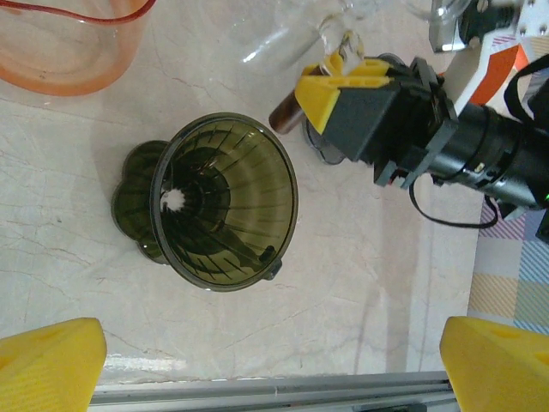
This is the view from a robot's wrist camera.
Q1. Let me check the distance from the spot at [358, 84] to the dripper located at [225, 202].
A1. 12.5 centimeters

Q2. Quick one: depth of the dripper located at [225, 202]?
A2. 25.5 centimeters

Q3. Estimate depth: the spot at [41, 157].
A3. 20.3 centimeters

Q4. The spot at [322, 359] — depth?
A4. 39.5 centimeters

